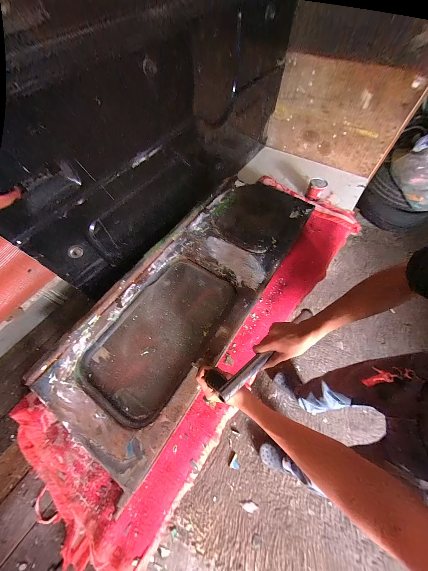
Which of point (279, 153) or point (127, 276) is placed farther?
point (279, 153)

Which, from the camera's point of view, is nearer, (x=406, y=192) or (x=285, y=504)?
(x=285, y=504)

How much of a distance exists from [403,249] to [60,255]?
6.988 ft

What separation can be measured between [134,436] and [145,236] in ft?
1.838

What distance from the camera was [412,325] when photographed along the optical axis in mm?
1208

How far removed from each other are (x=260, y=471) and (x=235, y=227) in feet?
3.757

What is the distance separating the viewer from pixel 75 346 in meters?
0.534

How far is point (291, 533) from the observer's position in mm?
859

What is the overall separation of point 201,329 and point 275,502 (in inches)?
38.69

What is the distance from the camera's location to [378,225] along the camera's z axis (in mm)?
1553

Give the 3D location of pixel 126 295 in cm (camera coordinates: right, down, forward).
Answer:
(-26.9, 3.1, 60.3)

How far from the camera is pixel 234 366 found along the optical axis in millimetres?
566

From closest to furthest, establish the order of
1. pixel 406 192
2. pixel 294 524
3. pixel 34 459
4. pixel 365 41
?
pixel 34 459
pixel 365 41
pixel 294 524
pixel 406 192

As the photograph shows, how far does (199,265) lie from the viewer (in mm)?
657

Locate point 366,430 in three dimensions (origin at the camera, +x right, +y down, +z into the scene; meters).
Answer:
(0.785, 0.746, 1.017)

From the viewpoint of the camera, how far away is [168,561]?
879mm

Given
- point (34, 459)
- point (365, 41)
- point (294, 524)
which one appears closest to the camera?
point (34, 459)

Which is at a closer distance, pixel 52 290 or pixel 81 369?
pixel 81 369

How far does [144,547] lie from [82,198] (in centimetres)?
77.2

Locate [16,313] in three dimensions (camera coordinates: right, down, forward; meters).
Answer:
(-0.562, 0.079, 0.561)

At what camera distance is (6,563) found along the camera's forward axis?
1.349 ft

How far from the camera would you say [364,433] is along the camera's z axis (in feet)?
3.323

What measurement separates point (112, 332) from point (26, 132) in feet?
1.513
